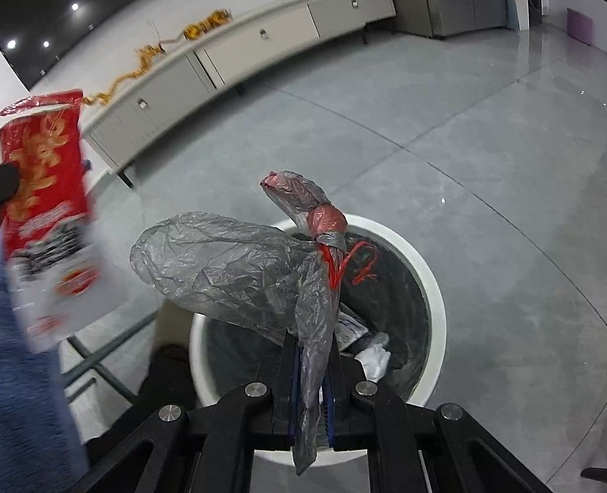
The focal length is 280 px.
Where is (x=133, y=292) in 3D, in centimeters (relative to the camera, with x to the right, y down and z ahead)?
(-53.0, 13.5, 74.0)

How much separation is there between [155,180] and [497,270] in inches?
49.71

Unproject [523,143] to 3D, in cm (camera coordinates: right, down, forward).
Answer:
(64.5, -32.1, 58.5)

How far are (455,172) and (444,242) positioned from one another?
0.217 m

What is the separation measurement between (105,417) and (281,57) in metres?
1.628

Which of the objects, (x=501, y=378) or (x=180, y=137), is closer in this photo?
(x=501, y=378)

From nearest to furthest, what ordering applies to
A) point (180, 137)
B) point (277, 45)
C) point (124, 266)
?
point (124, 266)
point (277, 45)
point (180, 137)

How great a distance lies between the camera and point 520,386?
321mm

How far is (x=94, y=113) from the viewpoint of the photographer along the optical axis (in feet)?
3.223

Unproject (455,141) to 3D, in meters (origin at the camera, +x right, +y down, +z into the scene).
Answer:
(0.426, -0.304, 0.660)

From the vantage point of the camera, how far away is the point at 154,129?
3.506 ft

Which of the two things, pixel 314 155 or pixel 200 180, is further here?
pixel 200 180

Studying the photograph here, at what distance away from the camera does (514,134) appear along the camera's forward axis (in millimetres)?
612

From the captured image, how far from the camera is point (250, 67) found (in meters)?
1.119

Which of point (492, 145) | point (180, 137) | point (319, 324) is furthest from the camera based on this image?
point (180, 137)

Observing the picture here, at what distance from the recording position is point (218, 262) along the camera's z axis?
131 mm

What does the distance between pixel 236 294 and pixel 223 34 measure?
4.319ft

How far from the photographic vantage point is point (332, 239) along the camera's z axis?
0.136m

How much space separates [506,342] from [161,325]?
0.670m

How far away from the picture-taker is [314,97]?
3.363 ft

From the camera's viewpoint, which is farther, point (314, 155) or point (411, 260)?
point (314, 155)

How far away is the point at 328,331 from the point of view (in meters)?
0.101

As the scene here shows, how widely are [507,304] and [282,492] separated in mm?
538
